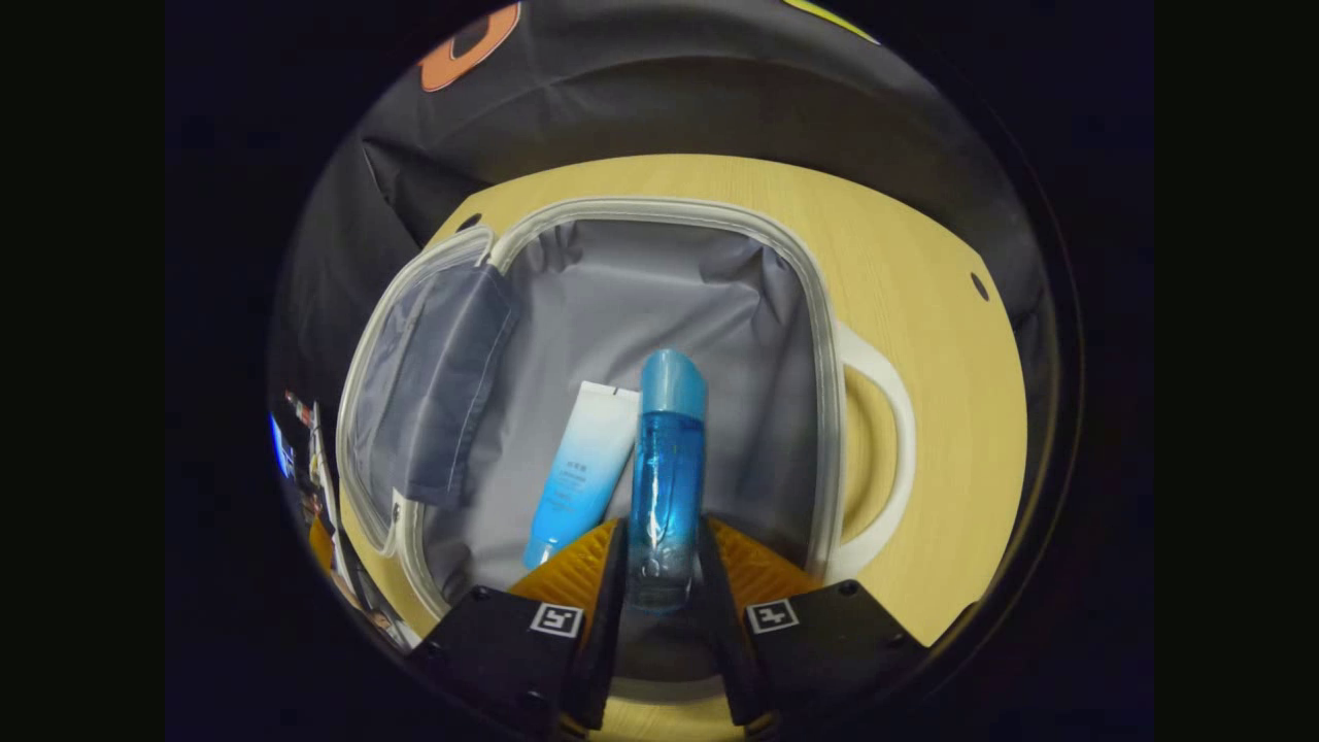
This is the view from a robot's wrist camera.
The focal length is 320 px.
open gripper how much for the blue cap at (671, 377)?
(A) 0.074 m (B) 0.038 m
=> B
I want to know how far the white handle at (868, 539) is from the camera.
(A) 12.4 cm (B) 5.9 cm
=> A
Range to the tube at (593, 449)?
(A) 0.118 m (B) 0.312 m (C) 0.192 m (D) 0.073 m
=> C
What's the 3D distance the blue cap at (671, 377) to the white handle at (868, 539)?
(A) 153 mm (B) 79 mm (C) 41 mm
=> A
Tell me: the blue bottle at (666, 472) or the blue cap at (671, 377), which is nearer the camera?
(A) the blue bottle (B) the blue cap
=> A
